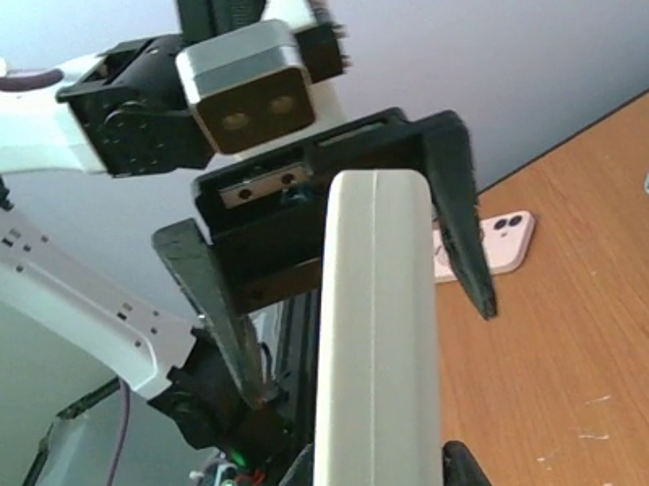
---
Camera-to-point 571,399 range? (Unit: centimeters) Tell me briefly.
Point 571,399 sits about 45.8 cm away.
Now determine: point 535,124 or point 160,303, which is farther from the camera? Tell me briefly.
Farther: point 160,303
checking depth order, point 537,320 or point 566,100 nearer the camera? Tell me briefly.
Should be point 537,320.
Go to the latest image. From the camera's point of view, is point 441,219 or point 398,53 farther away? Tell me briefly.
Point 398,53 lies farther out.
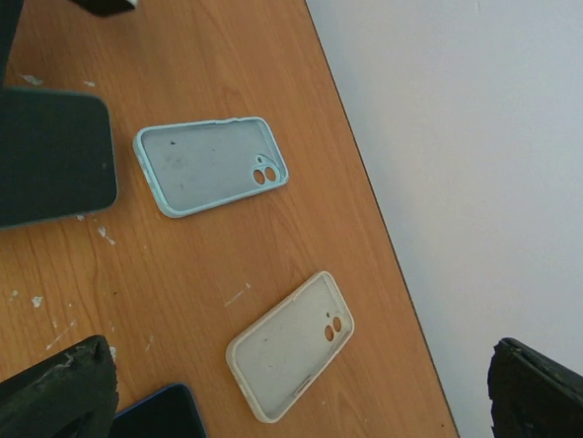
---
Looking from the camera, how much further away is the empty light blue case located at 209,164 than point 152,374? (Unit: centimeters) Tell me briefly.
By about 8.1 cm.
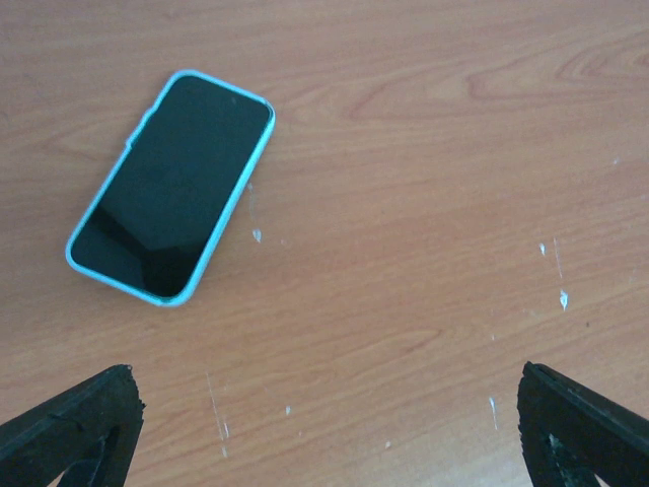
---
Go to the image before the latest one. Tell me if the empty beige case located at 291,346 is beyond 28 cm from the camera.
Yes.
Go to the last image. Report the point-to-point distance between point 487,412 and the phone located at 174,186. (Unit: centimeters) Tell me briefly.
That's roughly 24.1 cm.
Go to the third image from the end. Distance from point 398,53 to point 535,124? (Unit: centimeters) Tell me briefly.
Roughly 19.5 cm in a straight line.
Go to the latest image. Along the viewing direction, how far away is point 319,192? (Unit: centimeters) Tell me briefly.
Around 27.3 cm.
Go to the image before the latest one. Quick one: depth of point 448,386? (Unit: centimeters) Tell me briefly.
Around 55.0 cm.
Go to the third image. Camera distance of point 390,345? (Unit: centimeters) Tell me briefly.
Point 390,345 sits about 25.1 cm away.
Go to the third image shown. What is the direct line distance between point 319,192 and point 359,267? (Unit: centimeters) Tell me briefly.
Roughly 5.8 cm in a straight line.
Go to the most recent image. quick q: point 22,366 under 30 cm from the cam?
Yes.
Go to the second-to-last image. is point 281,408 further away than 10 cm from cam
Yes.
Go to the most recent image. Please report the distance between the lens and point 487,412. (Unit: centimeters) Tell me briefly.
Roughly 24.8 cm.
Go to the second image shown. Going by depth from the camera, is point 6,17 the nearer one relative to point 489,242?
Yes.
